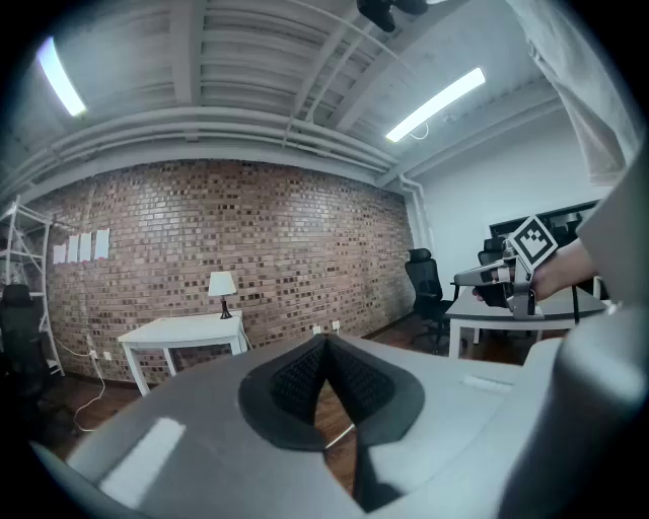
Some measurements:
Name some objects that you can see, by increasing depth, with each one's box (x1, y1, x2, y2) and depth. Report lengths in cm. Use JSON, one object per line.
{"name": "white table lamp", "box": [208, 272, 236, 319], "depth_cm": 100.1}
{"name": "black office chair", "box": [405, 248, 452, 345], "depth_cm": 175.7}

